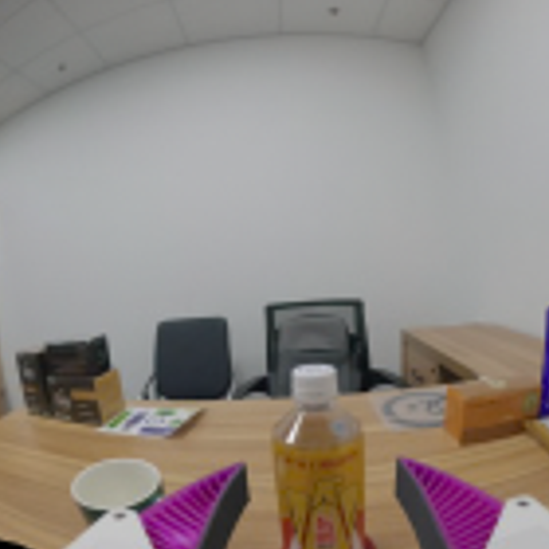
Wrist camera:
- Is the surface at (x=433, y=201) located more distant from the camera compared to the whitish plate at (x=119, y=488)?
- yes
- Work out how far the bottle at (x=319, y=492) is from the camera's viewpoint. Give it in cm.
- approx. 18.7cm
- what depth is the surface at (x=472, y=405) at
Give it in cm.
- approx. 39.2cm
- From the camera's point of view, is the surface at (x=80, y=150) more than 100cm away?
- yes
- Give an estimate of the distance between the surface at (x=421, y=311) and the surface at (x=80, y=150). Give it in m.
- approx. 2.294m
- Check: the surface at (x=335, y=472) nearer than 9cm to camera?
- no
